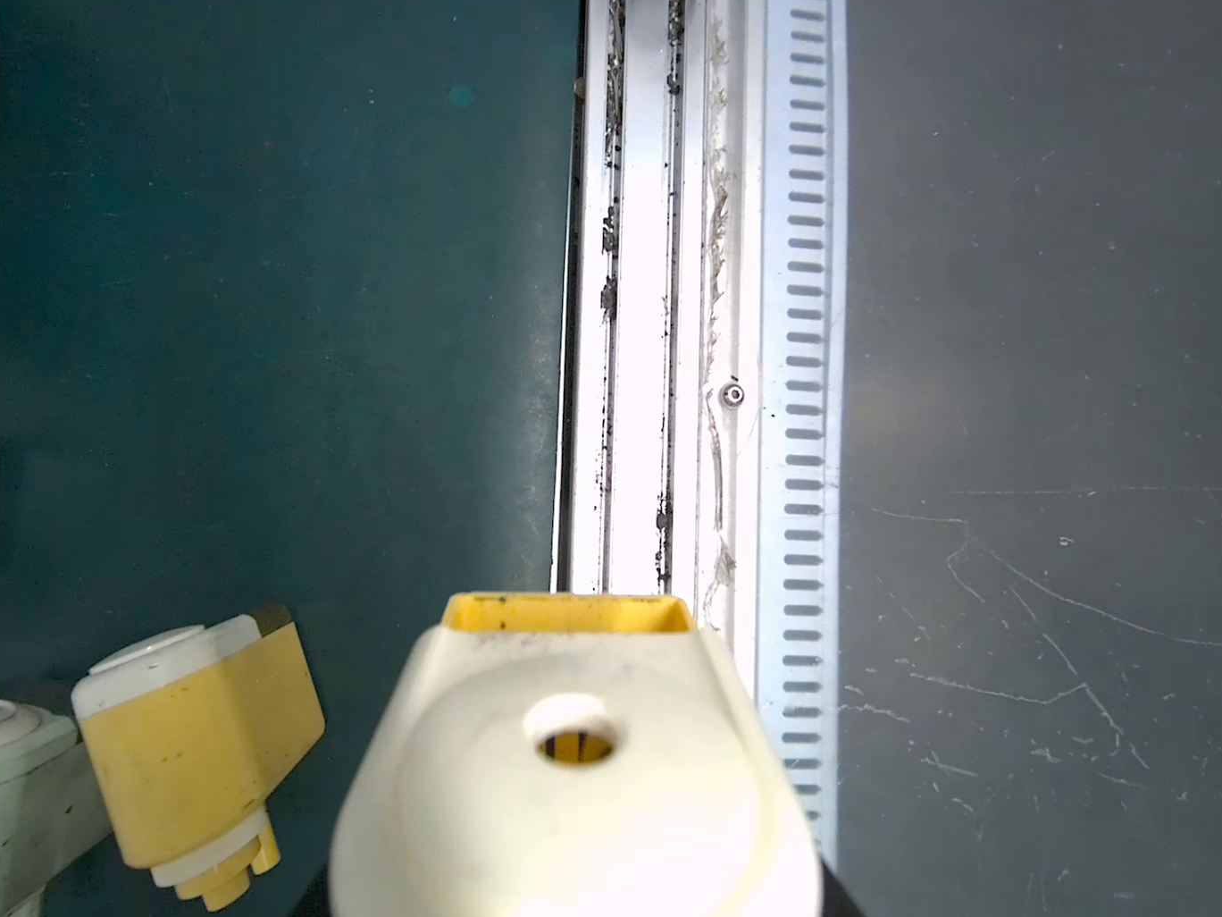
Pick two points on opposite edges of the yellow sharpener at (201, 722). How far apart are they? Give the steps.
Actual size ≈ 8.1 cm
Opposite edges: (171, 630), (251, 871)
Size in pixels = √((251 - 171)² + (871 - 630)²) = 254 px
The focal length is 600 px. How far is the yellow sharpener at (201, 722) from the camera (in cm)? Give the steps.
Depth = focal length · actual size / size in pixels = 600 · 8.1 / 254 = 19.1 cm
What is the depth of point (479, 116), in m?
0.292
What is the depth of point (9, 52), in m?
0.283
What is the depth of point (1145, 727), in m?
0.285
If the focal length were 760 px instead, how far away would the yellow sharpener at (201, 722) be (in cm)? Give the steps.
Depth = focal length · actual size / size in pixels = 760 · 8.1 / 254 = 24.2 cm
